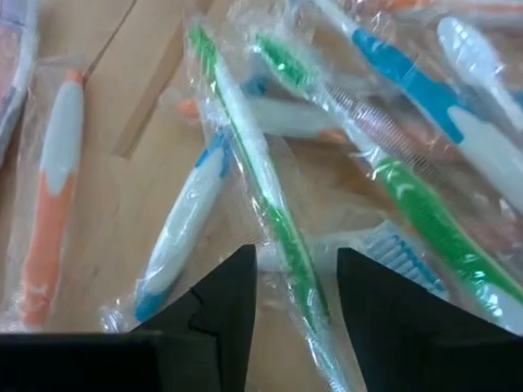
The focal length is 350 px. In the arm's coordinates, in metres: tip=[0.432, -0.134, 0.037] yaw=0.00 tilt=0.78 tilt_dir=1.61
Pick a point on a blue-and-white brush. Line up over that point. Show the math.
Blue-and-white brush: at (180, 233)
Going straight down, the gripper lands at: (296, 267)
Error right in the image ≈ -0.041 m
Error up in the image ≈ 0.014 m
Image right, in the arm's axes = (cos(yaw), sin(yaw)) = (cos(0.00), sin(0.00)) = (1.000, 0.000)
Image up, in the arm's axes = (-sin(yaw), cos(yaw)) = (0.000, 1.000)
Move = error right · image right + error up · image up = -0.041 · (1.000, 0.000) + 0.014 · (0.000, 1.000) = (-0.041, 0.014) m
New position = tip + move = (0.432, -0.134) + (-0.041, 0.014) = (0.391, -0.120) m
Distance to move = √((-0.041)² + 0.014²) = 0.043 m
Already lined up (within 0.02 m)? 0.043 ≥ 0.02, so no
